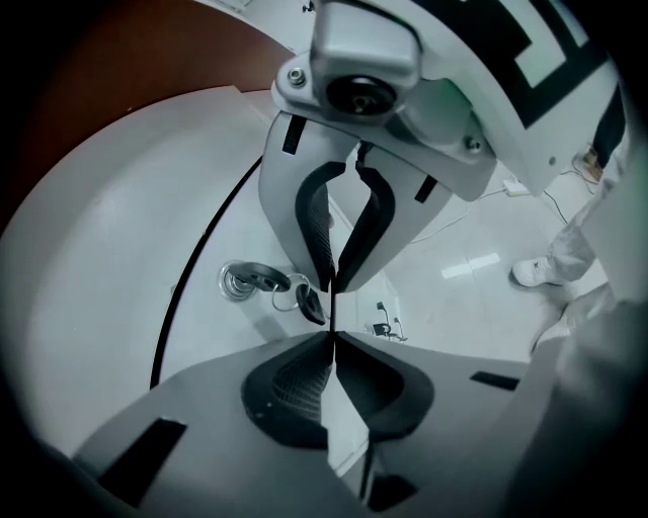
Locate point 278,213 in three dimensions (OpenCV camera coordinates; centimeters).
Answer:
(-3.5, -3.3, 10.5)

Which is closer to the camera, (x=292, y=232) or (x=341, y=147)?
(x=341, y=147)

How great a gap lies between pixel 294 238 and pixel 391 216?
72 mm

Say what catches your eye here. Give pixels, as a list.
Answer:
- round lock [238, 280]
- key [306, 303]

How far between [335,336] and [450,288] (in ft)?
2.175

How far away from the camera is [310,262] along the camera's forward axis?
0.124 meters

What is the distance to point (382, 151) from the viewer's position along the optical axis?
0.240ft

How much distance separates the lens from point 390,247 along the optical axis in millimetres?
108

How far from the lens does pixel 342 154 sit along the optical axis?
0.254 ft

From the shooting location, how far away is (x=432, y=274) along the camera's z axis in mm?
578

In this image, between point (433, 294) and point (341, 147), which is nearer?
point (341, 147)

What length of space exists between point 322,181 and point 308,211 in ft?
0.075

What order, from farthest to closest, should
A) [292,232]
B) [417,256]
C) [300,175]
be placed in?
[417,256] → [292,232] → [300,175]

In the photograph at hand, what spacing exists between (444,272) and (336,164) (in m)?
0.690

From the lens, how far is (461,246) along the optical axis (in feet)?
1.801

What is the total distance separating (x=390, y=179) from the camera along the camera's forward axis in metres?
0.083

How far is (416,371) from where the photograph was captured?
0.142ft

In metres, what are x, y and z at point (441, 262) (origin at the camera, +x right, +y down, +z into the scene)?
(0.496, 0.010, 0.574)
